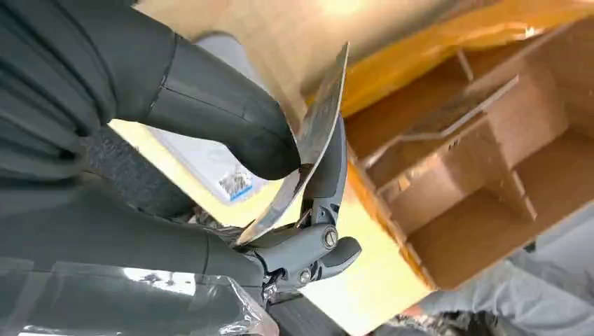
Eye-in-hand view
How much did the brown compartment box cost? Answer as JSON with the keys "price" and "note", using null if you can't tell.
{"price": null, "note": "The photo doesn't show what the box cost, so I can't tell."}
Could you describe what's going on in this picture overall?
A dark mechanical gripper reaches in from the left, with a thin, curved, shiny piece at its jaws. On the right is an open brown box split into compartments, with orange material along its edge. A pale surface and a light grey object lie behind the gripper, and the view is tilted and a bit blurry.
What depth does the camera see the spot at pixel <373, 174> at? (Unit: metres) Roughly is fine.
0.23 meters.
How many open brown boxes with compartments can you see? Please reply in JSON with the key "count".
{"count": 1}
What's the camera's distance to the cardboard divider box at pixel <490, 155>? (Unit: metres) Roughly is fine.
0.24 meters.
The spot at pixel <578, 164> — depth? (Unit: metres) Roughly is fine.
0.26 meters.
